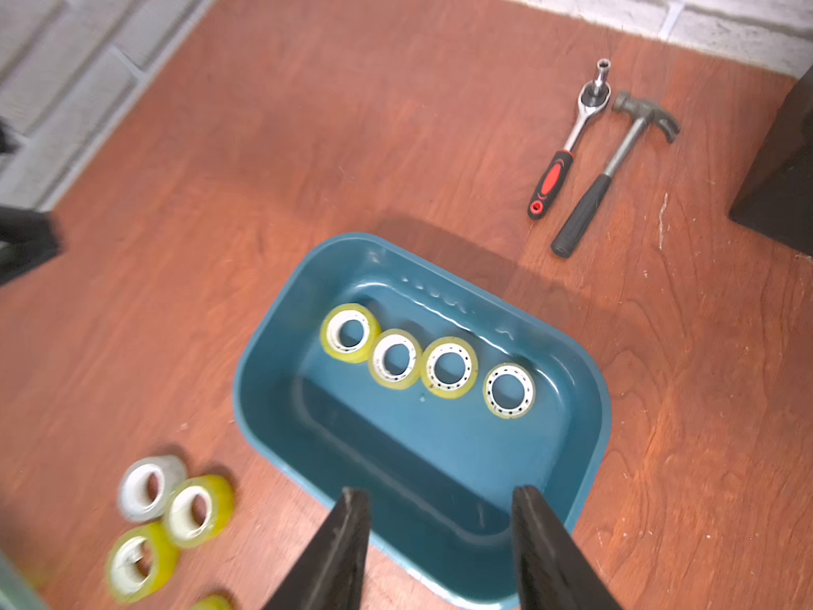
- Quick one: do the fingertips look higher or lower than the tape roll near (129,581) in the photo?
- higher
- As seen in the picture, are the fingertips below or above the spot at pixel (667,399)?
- below
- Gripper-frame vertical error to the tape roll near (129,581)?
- down by 21.6 centimeters
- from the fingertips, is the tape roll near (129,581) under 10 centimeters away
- no
